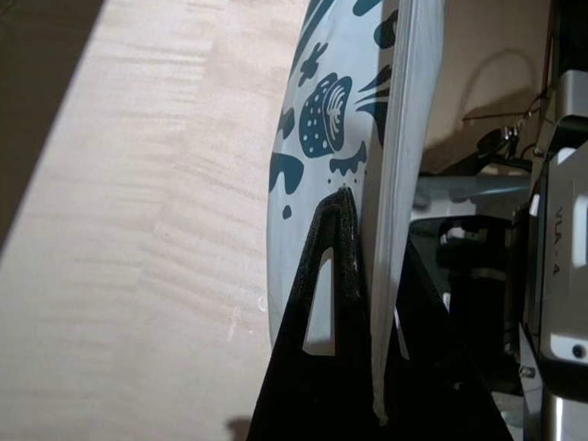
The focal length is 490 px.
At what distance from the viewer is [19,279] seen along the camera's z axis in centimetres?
27.3

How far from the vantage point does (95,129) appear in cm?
30.2

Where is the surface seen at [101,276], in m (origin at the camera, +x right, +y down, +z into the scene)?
(-0.106, 0.031, 0.274)

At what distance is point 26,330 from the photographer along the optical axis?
0.265 metres

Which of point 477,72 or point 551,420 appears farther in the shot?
point 477,72

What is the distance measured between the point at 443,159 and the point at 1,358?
102.6 cm

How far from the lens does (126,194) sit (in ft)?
0.950

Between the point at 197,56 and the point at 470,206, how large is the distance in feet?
2.081

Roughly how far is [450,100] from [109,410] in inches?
43.93

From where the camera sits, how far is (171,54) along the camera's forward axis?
0.319 metres

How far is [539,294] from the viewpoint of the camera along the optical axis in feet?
1.439

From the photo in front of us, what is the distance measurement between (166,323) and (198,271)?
0.105 ft

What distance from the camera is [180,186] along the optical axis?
11.47 inches

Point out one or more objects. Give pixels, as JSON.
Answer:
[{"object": "bag", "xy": [325, 96]}]

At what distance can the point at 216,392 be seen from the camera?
0.257 metres

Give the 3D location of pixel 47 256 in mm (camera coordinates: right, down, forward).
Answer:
(-136, 20, 277)
